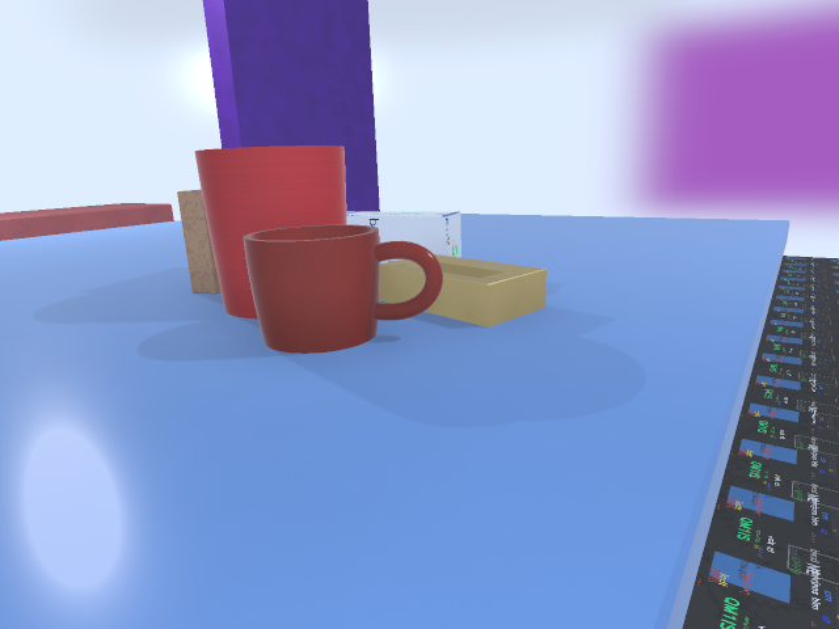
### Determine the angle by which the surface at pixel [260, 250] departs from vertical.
around 1°

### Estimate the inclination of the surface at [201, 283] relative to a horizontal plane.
around 90°

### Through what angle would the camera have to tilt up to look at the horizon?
around 15°

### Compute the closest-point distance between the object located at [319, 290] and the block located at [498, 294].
around 1.2 in

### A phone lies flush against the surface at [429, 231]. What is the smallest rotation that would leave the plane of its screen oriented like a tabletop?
around 90°

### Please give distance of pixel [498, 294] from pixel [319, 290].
around 4.3 in

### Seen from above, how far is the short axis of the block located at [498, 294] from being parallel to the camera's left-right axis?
around 42°

